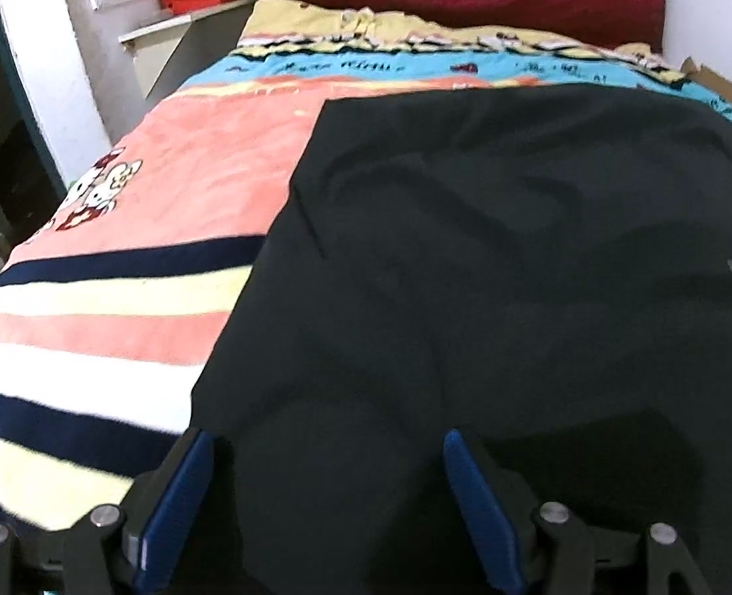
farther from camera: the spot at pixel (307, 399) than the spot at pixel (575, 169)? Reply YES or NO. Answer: NO
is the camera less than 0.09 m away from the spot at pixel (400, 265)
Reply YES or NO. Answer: NO
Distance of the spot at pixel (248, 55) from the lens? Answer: 0.922 m
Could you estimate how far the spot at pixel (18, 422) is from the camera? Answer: 0.193 m
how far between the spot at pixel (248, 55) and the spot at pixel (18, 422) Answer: 1.039 m
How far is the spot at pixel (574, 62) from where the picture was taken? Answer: 0.817 m
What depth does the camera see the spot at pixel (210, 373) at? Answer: 0.131 m
